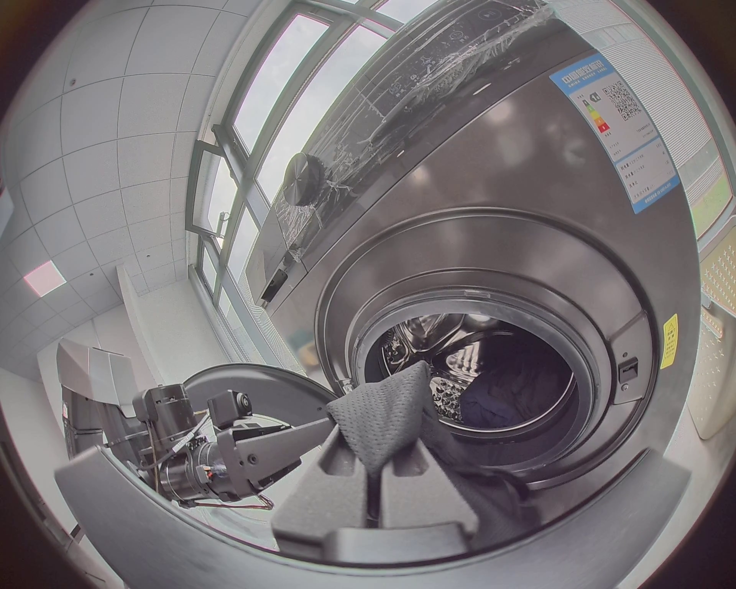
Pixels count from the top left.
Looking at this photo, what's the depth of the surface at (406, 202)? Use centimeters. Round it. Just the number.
16
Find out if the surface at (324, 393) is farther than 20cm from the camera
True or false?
True
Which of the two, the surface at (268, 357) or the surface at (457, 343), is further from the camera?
surface at (268, 357)
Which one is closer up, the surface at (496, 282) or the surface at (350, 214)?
surface at (496, 282)
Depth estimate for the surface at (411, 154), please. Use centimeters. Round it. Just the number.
14
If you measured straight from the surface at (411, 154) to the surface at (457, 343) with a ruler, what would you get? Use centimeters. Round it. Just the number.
49
